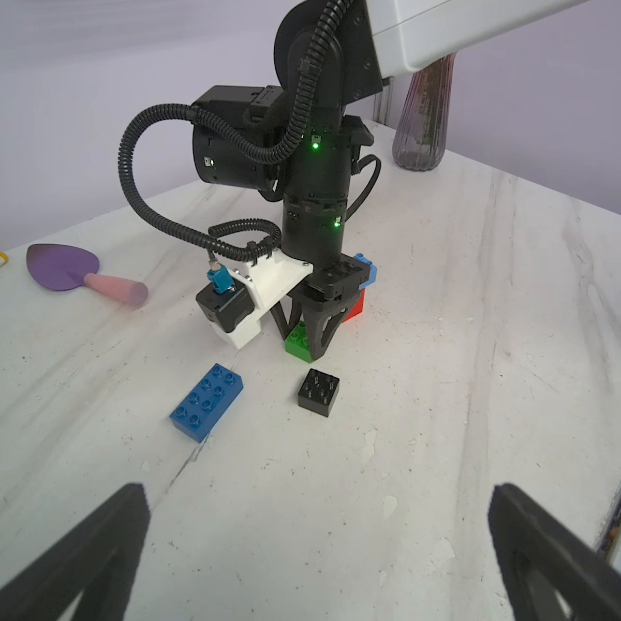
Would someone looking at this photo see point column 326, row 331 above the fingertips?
Yep.
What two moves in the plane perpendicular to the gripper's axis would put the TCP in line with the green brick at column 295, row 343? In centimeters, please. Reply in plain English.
To center the green brick at column 295, row 343 on the tool axis, the gripper moves 3.2 centimeters to the left and 11.6 centimeters down.
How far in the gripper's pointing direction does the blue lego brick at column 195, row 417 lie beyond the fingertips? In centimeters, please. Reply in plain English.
Moving straight along its axis, the tool tip reaches the level of the blue lego brick at column 195, row 417 after 17.7 centimeters.
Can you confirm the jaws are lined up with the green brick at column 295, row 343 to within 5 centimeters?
Nope
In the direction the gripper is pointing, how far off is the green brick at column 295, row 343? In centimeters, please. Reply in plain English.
The approach depth from the fingertips to the green brick at column 295, row 343 is about 25.6 centimeters.
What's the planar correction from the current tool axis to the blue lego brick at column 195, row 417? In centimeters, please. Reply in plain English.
The alignment correction needed for the blue lego brick at column 195, row 417 in the gripper frame is 11.8 centimeters to the left and 13.9 centimeters down.
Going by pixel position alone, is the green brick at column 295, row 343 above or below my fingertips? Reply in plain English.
The green brick at column 295, row 343 appears above the fingertips in the picture.
